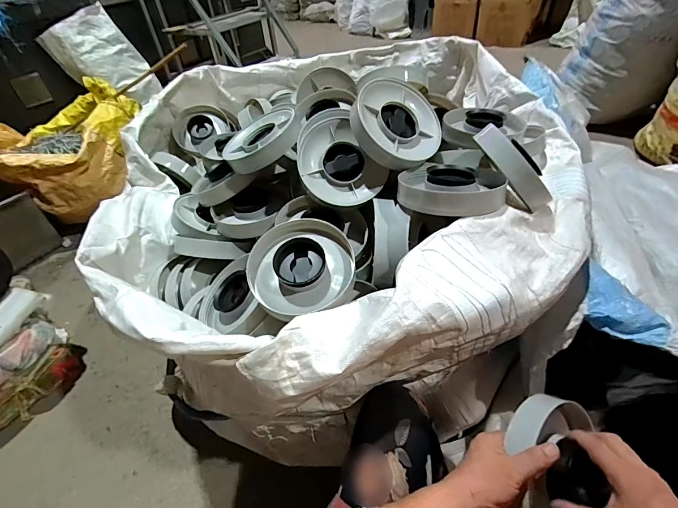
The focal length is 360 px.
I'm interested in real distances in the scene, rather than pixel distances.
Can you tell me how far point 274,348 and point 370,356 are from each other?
4.47 inches

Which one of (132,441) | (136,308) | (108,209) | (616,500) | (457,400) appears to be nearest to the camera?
(616,500)

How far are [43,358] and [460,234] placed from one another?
1.213 metres

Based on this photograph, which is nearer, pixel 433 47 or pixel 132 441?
pixel 132 441

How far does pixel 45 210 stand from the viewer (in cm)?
152.7

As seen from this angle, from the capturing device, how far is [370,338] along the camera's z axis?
41.0cm

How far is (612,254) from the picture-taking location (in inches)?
27.23

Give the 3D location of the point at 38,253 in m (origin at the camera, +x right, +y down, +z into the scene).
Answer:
(-1.362, -0.004, 1.631)

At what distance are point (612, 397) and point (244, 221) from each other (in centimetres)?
75.4

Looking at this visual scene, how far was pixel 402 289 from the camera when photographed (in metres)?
0.430

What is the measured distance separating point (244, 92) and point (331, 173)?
0.842 meters

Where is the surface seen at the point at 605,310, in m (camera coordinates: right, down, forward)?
(0.389, 0.083, 0.525)

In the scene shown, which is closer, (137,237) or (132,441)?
(137,237)

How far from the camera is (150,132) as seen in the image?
969 mm

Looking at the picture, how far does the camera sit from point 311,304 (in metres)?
0.518

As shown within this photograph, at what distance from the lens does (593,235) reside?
2.397 ft

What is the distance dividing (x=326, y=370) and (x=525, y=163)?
1.296ft

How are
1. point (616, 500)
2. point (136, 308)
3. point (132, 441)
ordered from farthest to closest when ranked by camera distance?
point (132, 441) > point (136, 308) > point (616, 500)

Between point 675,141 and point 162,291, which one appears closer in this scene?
point 162,291

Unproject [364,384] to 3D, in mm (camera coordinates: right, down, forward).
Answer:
(36, 187, 516)

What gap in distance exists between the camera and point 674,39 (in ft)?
5.806

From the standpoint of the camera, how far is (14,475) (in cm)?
91.2

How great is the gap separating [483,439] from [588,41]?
249.4 cm
